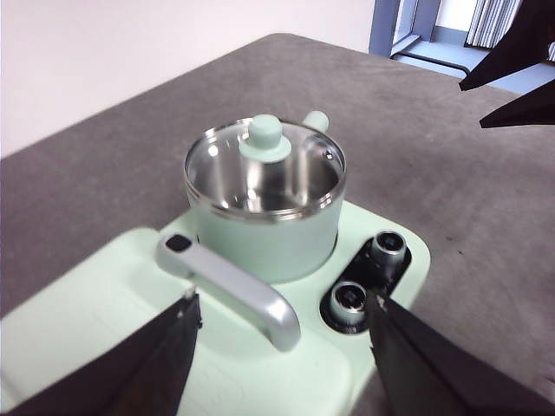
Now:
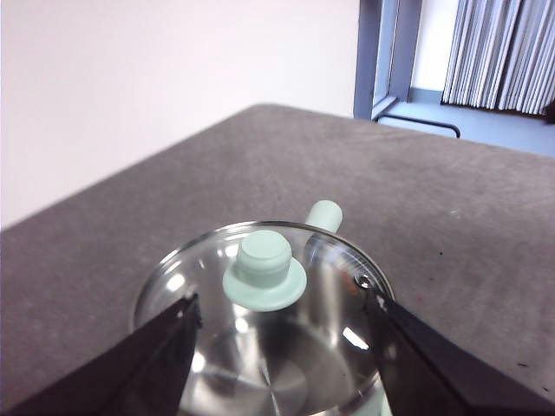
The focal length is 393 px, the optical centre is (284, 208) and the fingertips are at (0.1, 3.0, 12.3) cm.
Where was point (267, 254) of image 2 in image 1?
[266, 128]
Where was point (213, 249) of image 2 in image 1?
[235, 134]
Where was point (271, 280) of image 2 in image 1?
[268, 144]
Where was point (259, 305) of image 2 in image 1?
[260, 158]
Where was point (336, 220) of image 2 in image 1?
[324, 126]
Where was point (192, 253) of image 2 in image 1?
[222, 134]
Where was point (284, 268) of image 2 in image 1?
[276, 137]
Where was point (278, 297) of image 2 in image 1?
[272, 155]
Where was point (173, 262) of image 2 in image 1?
[211, 136]
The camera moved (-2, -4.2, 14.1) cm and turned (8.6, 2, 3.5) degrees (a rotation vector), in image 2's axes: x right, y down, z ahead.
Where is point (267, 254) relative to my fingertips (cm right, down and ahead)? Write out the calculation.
Match in image 1: (266, 128)
Lens distortion: small
With the camera's turn undone = (266, 128) rotated by (-8.6, -2, -3.5) degrees = (250, 190)
Parallax in y = 190 - 254 = -64 px
Pixels from centre = 190 - 208 = -18 px
Depth = (focal length * move down - pixels from centre * move ahead) / parallax = (393 * (-4.2) - (-18) * 14.1) / (-64) = (-1650.6 - (-253.8)) / (-64) = -1396.8 / (-64) = 21.8 cm
Right of the camera = (x - centre x) * depth / focal length = (267 - 284) * 21.8 / 393 = -0.9 cm
Down from the camera = (y - centre y) * depth / focal length = (254 - 208) * 21.8 / 393 = 2.6 cm
Offset = (right, down, depth) - fingertips = (-0.9, 2.6, 21.8) - (0.1, 3.0, 12.3) = (-1.0, -0.4, 9.5) cm
Between the fingers? no
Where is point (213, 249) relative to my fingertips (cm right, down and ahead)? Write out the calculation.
Match in image 1: (235, 134)
Lens distortion: small
With the camera's turn undone = (235, 134) rotated by (-8.6, -2, -3.5) degrees = (219, 197)
Parallax in y = 197 - 249 = -52 px
Pixels from centre = 197 - 208 = -11 px
Depth = (focal length * move down - pixels from centre * move ahead) / parallax = (393 * (-4.2) - (-11) * 14.1) / (-52) = (-1650.6 - (-155.1)) / (-52) = -1495.5 / (-52) = 28.8 cm
Right of the camera = (x - centre x) * depth / focal length = (213 - 284) * 28.8 / 393 = -5.2 cm
Down from the camera = (y - centre y) * depth / focal length = (249 - 208) * 28.8 / 393 = 3.0 cm
Offset = (right, down, depth) - fingertips = (-5.2, 3.0, 28.8) - (0.1, 3.0, 12.3) = (-5.3, 0.0, 16.5) cm
Between the fingers? no
